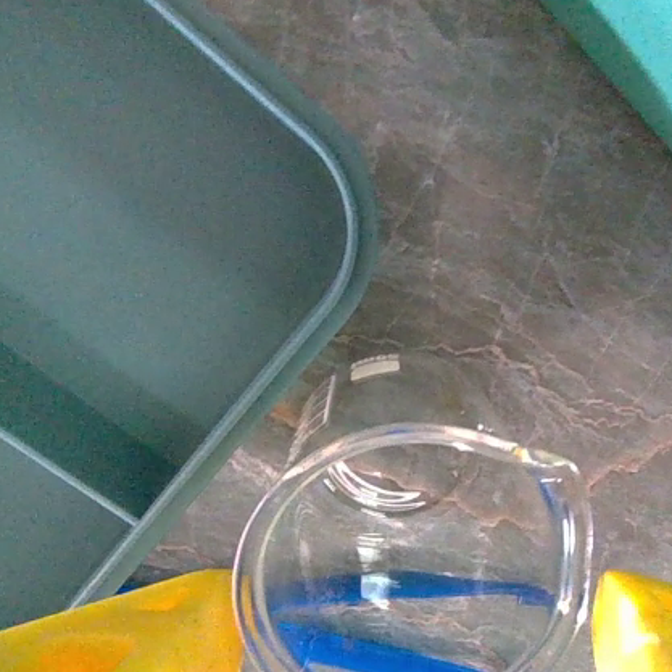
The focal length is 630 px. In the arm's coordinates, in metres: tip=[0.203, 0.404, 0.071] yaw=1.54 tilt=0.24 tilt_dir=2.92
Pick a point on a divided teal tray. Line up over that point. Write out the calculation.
Divided teal tray: pixel (134, 223)
Going straight down, the gripper lands at: (410, 466)
Gap right in the image ≈ -0.056 m
Gap up in the image ≈ 0.055 m
Image right, in the arm's axes = (cos(yaw), sin(yaw)) = (cos(1.54), sin(1.54)) = (0.031, 1.000)
Image up, in the arm's axes = (-sin(yaw), cos(yaw)) = (-1.000, 0.031)
Move = gap right × image right + gap up × image up = -0.056 × (0.031, 1.000) + 0.055 × (-1.000, 0.031) = (-0.057, -0.054) m
Target = tip + move = (0.203, 0.404) + (-0.057, -0.054) = (0.146, 0.350) m
Length of the move = √((-0.057)² + (-0.054)²) = 0.079 m
Already lined up (within 0.02 m)? 0.079 ≥ 0.02, so no
